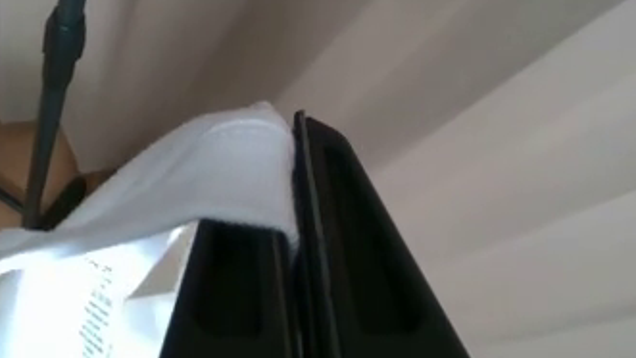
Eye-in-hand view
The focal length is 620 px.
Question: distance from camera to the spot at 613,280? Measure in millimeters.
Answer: 862 millimetres

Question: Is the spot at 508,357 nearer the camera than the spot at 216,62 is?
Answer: no

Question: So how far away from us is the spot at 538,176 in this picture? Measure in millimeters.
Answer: 763 millimetres

